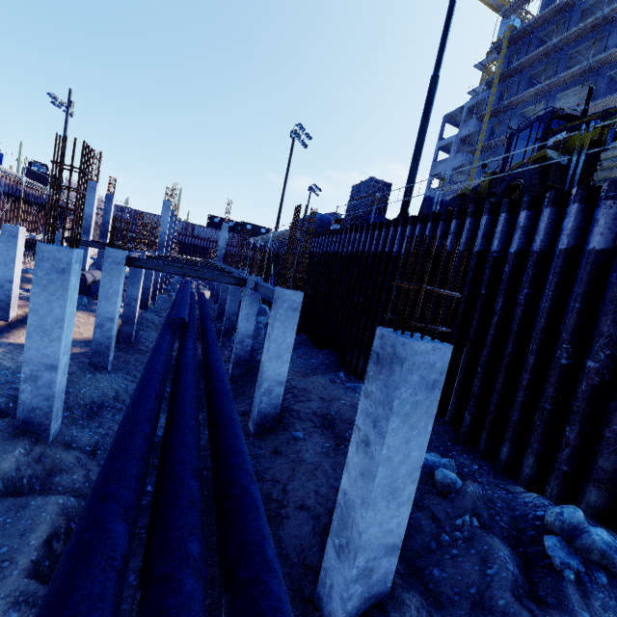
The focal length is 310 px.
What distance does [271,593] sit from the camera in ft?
10.4

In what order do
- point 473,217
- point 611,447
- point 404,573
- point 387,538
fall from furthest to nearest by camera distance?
1. point 473,217
2. point 611,447
3. point 404,573
4. point 387,538

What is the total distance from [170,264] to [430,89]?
472 inches

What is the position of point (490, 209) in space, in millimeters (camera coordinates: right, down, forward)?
(4565, -2482, 7750)

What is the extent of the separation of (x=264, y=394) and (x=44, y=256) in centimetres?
559

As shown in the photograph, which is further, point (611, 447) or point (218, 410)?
point (218, 410)

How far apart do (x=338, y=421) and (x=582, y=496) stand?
15.9ft

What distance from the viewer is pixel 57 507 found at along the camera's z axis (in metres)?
5.23

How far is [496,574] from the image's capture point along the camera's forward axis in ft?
12.9

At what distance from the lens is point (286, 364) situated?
820 cm

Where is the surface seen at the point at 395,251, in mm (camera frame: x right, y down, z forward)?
(3137, -2063, 11094)

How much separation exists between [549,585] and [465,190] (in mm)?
12823

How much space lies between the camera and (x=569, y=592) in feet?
12.2

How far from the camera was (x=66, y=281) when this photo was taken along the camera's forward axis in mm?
6238

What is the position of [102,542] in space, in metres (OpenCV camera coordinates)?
(-2.22, 2.52, 3.32)

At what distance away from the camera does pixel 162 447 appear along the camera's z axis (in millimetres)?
5430

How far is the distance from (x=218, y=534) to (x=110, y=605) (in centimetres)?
136

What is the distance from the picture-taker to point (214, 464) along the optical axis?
17.3 feet

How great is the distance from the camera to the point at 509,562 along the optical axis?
4090mm

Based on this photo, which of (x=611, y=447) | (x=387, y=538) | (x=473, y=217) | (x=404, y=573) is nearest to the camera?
(x=387, y=538)

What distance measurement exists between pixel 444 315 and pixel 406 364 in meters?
5.96

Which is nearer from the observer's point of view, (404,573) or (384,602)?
(384,602)

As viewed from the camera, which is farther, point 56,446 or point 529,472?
point 56,446
